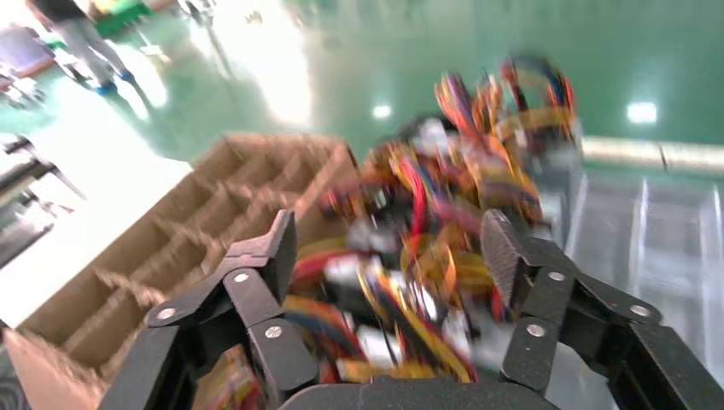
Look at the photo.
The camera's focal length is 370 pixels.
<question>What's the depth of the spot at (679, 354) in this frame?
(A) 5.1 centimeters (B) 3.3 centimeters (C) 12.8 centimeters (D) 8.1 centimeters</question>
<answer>(D) 8.1 centimeters</answer>
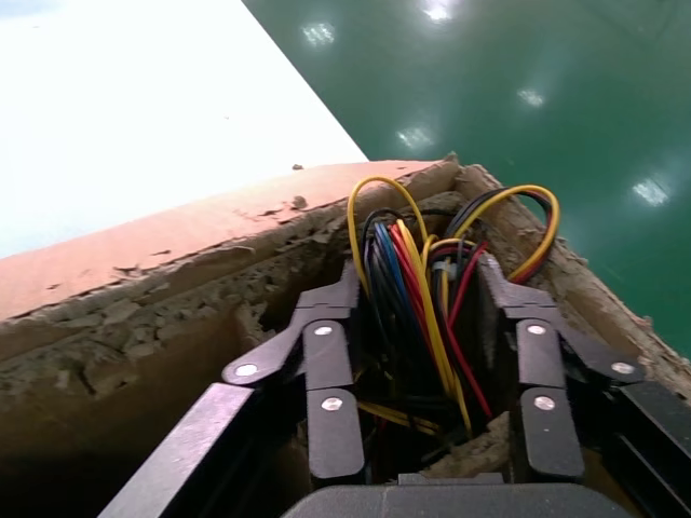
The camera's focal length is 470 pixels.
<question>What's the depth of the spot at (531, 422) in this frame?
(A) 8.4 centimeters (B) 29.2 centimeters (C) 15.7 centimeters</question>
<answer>(A) 8.4 centimeters</answer>
